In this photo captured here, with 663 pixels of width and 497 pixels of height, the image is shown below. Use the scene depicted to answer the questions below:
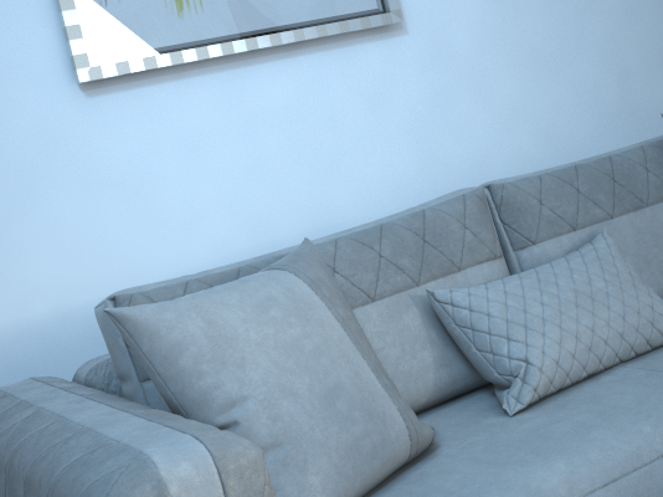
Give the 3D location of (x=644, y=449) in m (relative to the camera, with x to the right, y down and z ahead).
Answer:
(0.55, 0.35, 1.95)

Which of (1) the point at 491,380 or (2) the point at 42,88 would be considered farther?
(2) the point at 42,88

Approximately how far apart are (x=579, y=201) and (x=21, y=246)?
1340 millimetres

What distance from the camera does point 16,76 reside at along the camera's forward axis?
2.65 metres

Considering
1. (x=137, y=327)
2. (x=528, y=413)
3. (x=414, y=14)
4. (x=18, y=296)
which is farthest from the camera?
(x=414, y=14)

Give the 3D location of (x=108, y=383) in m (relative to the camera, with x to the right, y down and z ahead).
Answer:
(-0.46, 0.27, 2.30)

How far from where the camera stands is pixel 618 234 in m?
2.66

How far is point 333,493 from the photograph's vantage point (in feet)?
6.08

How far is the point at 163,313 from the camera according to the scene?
188 cm

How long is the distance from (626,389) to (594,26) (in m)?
1.70

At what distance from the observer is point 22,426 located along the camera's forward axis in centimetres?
195

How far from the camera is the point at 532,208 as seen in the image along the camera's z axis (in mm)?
2594

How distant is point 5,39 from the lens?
2.64m

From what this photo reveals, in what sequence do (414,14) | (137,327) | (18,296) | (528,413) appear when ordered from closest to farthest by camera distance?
1. (137,327)
2. (528,413)
3. (18,296)
4. (414,14)

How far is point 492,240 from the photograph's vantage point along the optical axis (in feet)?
8.25

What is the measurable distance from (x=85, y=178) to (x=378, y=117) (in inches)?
34.0

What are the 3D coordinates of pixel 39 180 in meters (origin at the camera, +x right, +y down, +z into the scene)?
(-0.70, -0.16, 2.67)

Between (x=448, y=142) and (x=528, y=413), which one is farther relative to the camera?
(x=448, y=142)

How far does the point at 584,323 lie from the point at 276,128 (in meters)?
1.07

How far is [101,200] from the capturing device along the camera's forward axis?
274 centimetres

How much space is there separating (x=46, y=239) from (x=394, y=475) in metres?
1.12

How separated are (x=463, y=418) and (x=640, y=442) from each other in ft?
1.32
